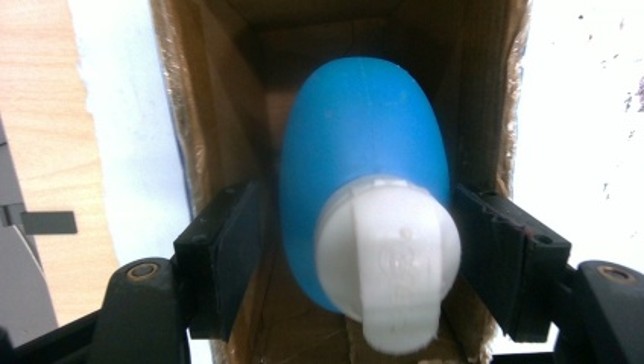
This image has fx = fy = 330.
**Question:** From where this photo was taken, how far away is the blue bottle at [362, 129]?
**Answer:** ~3.2 inches

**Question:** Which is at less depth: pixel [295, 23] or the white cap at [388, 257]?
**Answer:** The white cap at [388, 257]

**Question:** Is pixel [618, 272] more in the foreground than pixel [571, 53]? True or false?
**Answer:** True

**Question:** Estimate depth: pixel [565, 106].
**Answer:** ~10.1 inches

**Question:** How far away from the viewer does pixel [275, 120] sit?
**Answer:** ~10.1 inches

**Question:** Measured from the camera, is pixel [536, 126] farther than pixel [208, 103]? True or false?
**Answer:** True

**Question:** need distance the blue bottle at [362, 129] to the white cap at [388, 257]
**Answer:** ~1.3 inches

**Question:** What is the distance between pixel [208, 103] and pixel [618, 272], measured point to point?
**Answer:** ~4.6 inches

